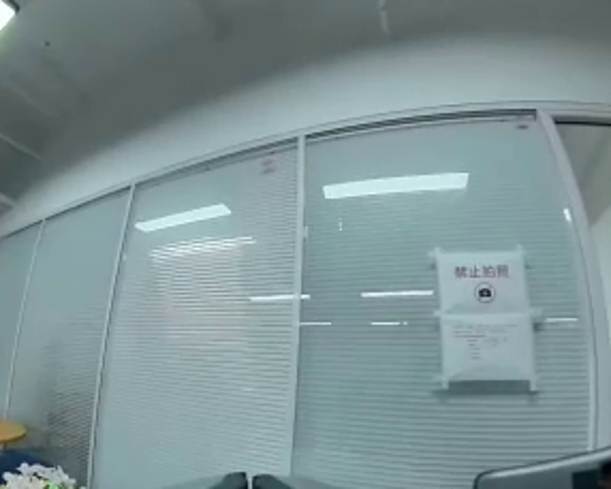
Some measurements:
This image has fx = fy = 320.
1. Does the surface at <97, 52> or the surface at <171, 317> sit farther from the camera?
surface at <97, 52>
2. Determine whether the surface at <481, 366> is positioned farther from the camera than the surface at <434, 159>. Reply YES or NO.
NO
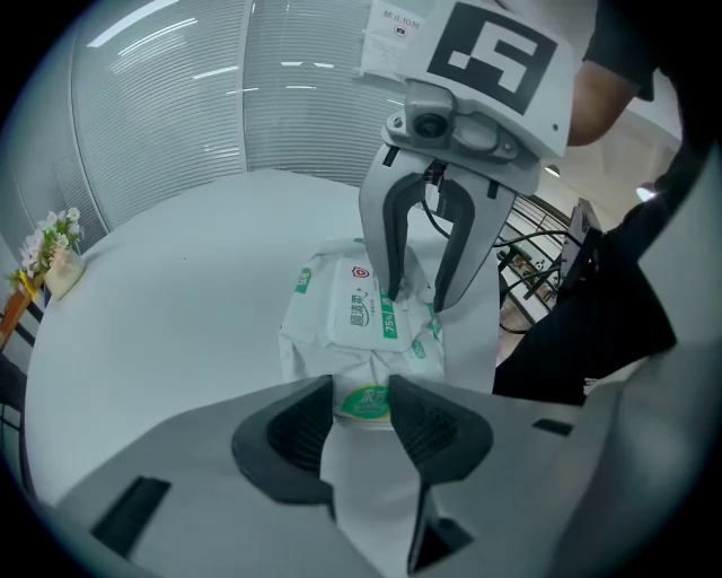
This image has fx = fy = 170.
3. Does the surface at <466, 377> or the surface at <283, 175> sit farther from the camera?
surface at <283, 175>
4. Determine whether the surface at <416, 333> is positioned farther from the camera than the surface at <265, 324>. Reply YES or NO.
NO
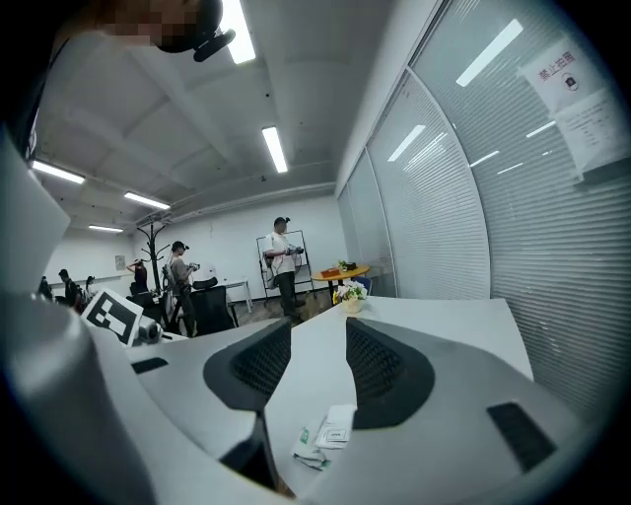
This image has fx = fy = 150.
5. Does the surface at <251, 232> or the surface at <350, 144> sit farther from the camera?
surface at <251, 232>
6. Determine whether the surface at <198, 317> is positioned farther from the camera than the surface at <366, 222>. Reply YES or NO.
NO
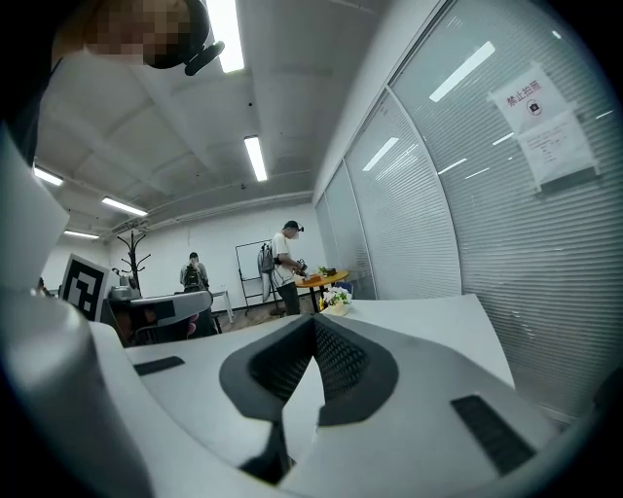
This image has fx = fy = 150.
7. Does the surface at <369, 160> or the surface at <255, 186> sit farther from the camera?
surface at <255, 186>
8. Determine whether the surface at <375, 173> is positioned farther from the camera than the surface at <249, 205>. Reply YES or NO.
NO
